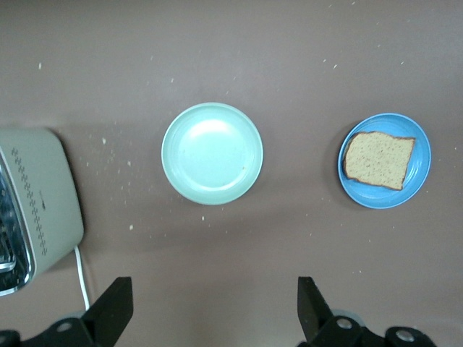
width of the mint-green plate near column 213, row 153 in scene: 20.2 cm
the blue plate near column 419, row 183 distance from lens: 58.1 cm
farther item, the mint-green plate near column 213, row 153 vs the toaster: the mint-green plate
